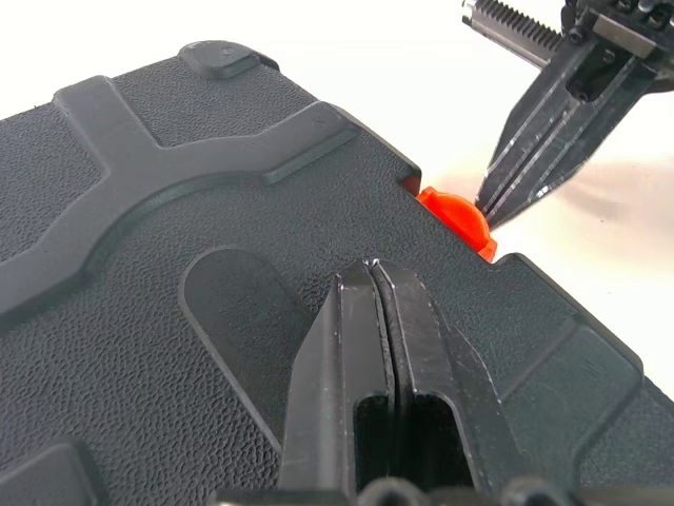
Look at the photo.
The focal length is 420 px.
Can you tell how far the small orange latch at pixel [453, 210] is from the camera?
1: 5.0 inches
2: 2.4 inches
1
What is the length of the small orange latch at pixel [453, 210] at its widest or tallest, whichever is longer?
1: 0.6 inches
2: 1.1 inches
3: 0.2 inches
4: 0.4 inches
2
